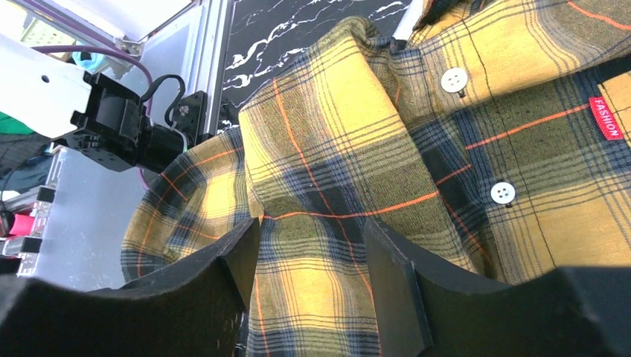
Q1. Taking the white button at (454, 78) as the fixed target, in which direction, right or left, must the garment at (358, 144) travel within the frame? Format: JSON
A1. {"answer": "right"}

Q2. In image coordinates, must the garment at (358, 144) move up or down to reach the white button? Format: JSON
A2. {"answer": "up"}

